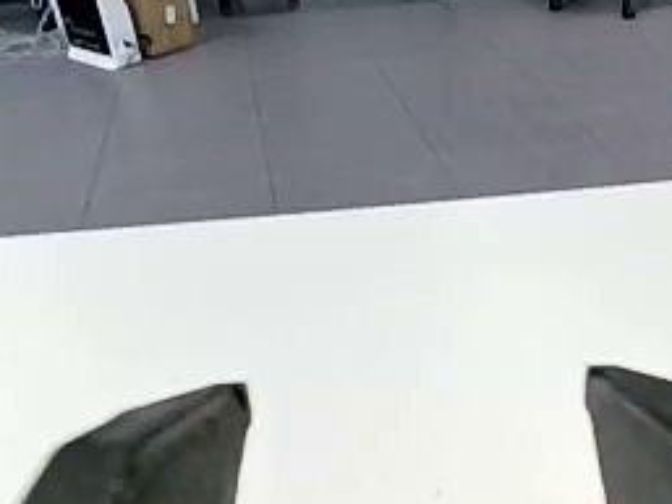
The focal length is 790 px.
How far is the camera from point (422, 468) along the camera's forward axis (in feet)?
0.831

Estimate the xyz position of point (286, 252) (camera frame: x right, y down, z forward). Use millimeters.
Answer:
(-24, 0, 388)

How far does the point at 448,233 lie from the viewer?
38.8cm

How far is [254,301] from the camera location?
357mm

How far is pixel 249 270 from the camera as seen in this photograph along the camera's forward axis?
37.7 centimetres

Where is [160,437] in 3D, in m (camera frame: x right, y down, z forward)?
(-0.017, 0.018, 0.074)

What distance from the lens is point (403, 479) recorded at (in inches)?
9.86

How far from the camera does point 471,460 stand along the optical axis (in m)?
0.255

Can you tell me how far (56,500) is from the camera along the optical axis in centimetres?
6.5

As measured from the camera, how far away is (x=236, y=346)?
328mm

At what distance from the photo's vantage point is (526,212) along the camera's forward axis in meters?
0.397
